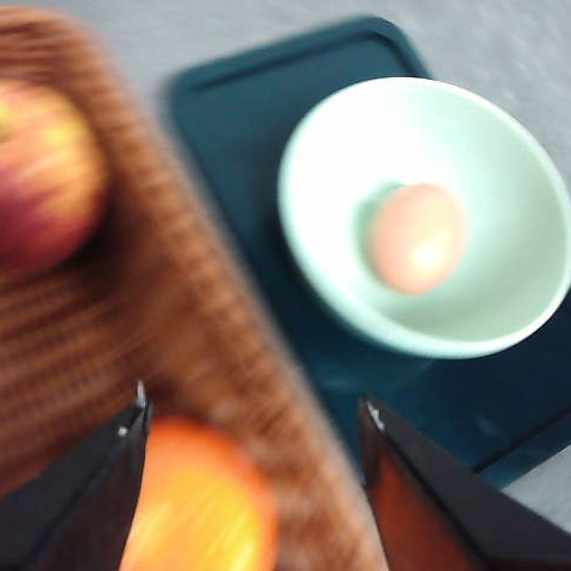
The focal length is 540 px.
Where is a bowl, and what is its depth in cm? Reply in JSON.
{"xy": [382, 136], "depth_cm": 28.9}
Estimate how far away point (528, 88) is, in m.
0.363
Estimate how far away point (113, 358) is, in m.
0.247
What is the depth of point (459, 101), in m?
0.275
